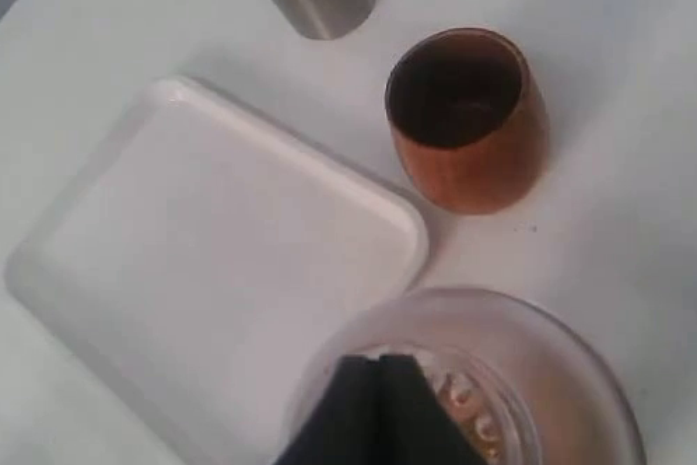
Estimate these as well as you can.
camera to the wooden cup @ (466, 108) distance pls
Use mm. About 339 mm from the camera.
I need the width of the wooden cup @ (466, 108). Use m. My estimate is 0.064 m.
